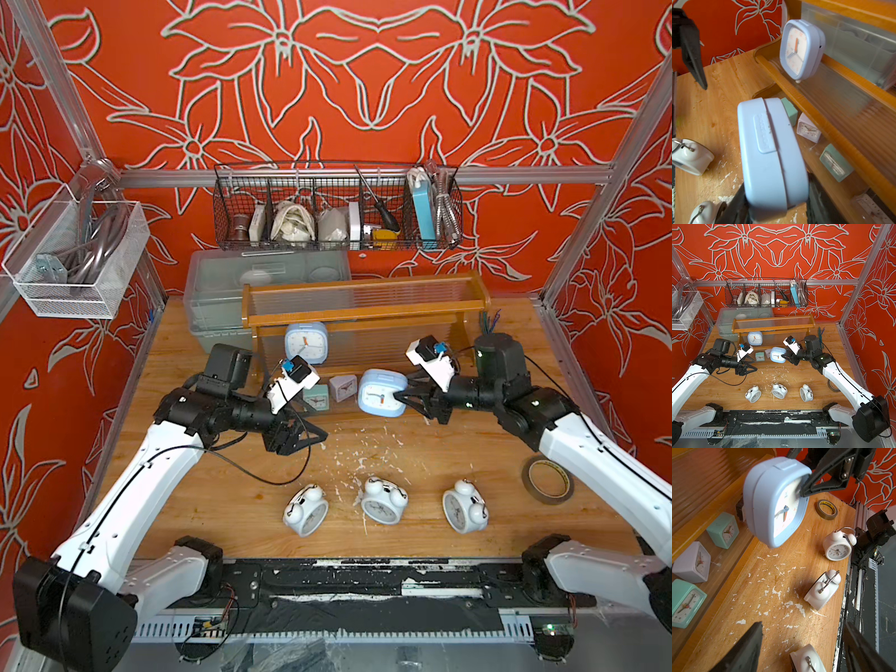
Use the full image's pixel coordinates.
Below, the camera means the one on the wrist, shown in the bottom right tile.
In gripper-forward terms, how far away is the teal cube at [675, 603] from the tips? Round it. Write numbers in words. Answer: eight centimetres
Do you know how far the fingertips are from the lilac cube at [692, 562]? Round it. Write numbers in words. Answer: twenty-three centimetres
What's the left-right separation from the fingertips to the teal cube at [675, 603]? Round it. Write numbers in words. Answer: nineteen centimetres to the left
